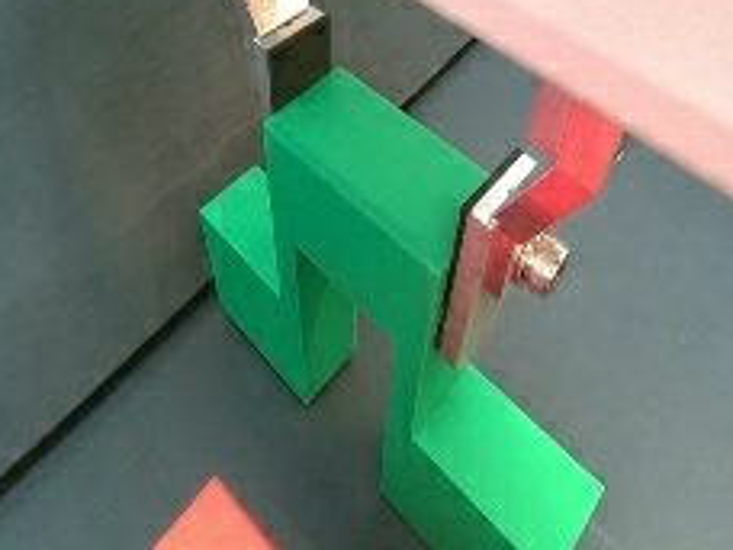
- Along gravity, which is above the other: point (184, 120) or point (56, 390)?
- It's point (184, 120).
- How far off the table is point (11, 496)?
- Its height is 0.0 cm.
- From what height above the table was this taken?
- It's 18.2 cm up.
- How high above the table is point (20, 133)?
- Its height is 9.6 cm.
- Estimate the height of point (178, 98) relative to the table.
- Its height is 8.1 cm.
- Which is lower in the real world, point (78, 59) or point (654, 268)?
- It's point (654, 268).
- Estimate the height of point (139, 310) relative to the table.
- It's 2.1 cm up.
